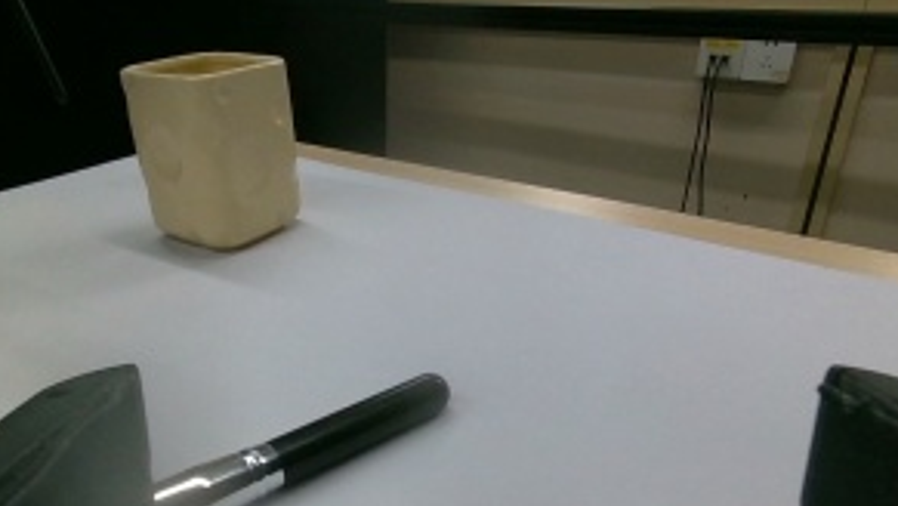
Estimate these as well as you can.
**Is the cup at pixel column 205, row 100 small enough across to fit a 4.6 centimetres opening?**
no

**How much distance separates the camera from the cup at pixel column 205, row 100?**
It's 0.380 metres away.

